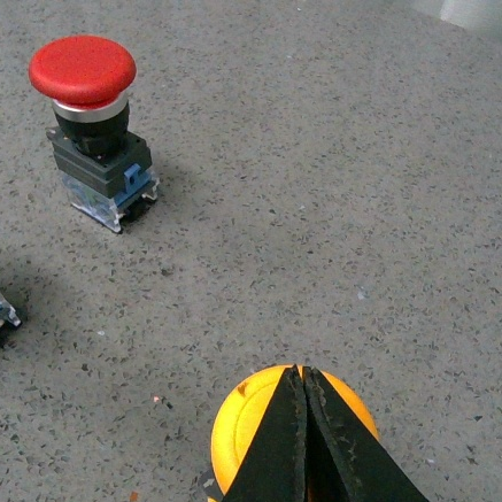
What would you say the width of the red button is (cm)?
3.8
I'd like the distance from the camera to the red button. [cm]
16.9
